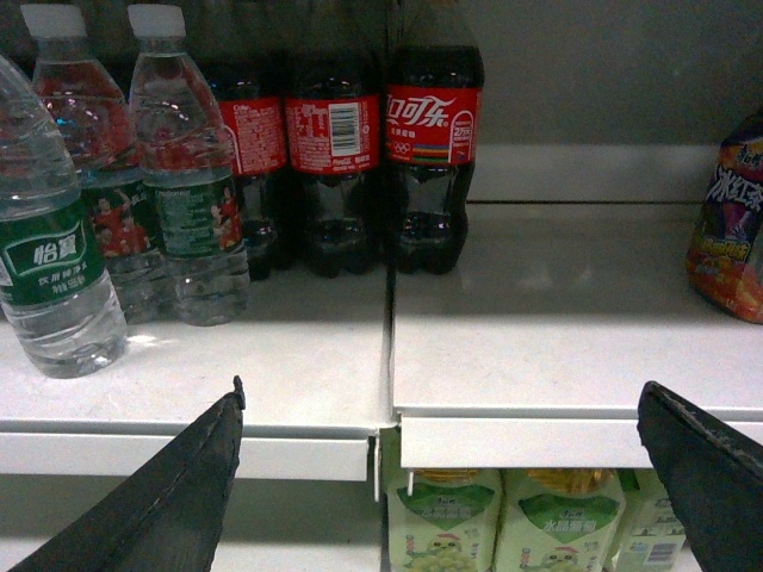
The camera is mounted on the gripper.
In 3D, how far are the fingertips from the colourful packet @ column 730, row 228?
A. 37.2 cm
B. 21.0 cm
Answer: A.
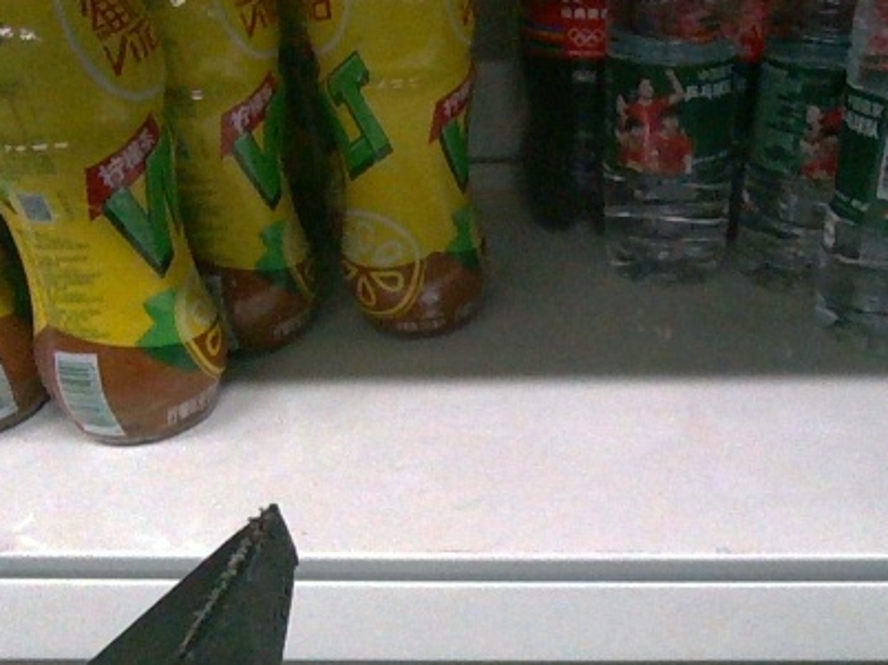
In 3D, how far are the fingertips from the cola bottle @ column 564, row 23?
A. 165.4 cm
B. 335.9 cm
C. 40.1 cm
D. 81.4 cm
Answer: C.
